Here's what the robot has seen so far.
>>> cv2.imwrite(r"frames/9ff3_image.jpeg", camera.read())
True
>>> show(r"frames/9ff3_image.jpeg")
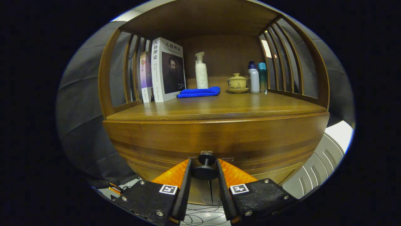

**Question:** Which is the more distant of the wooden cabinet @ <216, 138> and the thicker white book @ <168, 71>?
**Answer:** The thicker white book

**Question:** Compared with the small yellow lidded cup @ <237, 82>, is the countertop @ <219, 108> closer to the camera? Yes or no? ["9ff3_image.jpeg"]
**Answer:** Yes

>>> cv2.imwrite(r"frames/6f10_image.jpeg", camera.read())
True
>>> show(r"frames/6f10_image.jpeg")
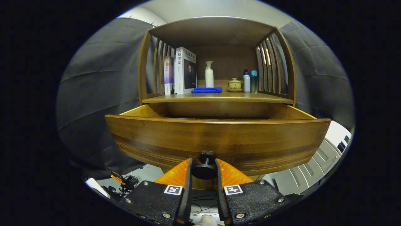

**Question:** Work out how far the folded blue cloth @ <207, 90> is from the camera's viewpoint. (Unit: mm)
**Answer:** Approx. 475 mm

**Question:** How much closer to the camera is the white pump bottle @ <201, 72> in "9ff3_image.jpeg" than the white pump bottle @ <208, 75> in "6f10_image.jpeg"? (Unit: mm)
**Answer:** 151 mm

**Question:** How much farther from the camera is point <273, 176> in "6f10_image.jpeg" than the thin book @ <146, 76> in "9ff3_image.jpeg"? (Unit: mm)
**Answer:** 350 mm

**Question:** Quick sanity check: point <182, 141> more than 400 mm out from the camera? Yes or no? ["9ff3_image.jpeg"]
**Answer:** No

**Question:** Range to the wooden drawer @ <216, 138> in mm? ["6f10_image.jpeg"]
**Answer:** Approx. 150 mm

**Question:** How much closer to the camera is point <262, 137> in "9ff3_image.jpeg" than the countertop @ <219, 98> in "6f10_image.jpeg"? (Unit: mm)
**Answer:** 156 mm

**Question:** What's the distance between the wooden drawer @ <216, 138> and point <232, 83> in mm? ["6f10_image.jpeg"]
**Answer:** Approx. 417 mm

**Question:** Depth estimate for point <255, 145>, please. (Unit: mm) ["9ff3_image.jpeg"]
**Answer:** Approx. 133 mm

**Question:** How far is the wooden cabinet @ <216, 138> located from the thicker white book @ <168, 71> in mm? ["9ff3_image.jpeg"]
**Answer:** Approx. 300 mm

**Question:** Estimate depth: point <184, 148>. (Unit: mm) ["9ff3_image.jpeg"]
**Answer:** Approx. 149 mm

